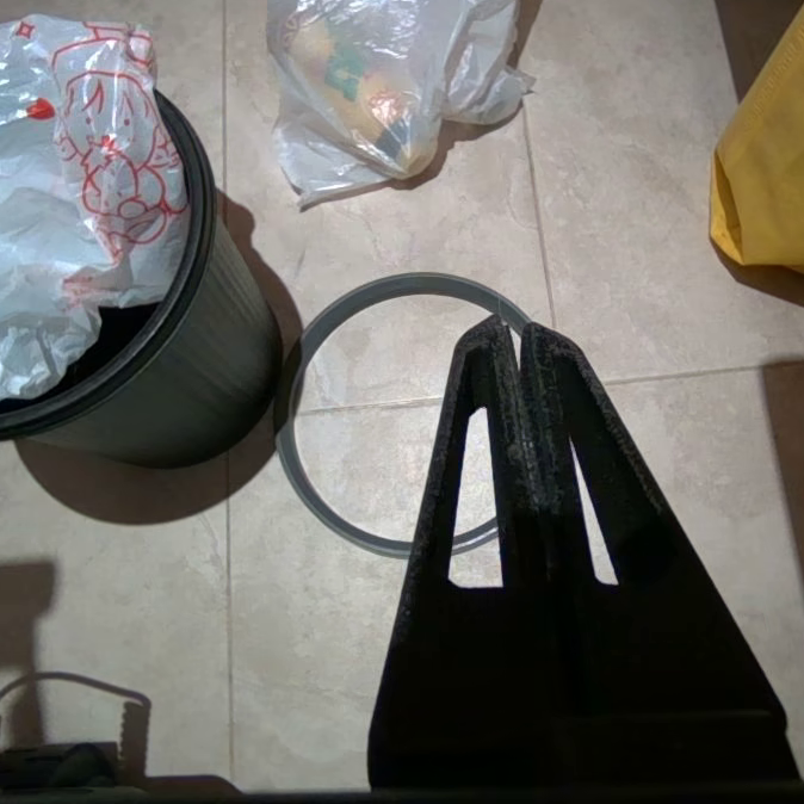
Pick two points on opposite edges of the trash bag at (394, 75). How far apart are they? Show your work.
Physical size ≈ 23.0 cm
Edges: (279, 75), (525, 75)
Size in the image = 525 - 279 = 246 px
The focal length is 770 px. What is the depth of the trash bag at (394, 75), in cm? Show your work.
Distance = focal length × physical size / size in the image = 770 × 23.0 / 246 = 72.0 cm
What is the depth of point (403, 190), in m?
0.737
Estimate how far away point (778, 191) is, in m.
0.609
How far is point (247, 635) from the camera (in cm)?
63.4
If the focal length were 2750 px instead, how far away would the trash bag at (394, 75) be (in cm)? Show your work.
Distance = focal length × physical size / size in the image = 2750 × 23.0 / 246 = 257.1 cm
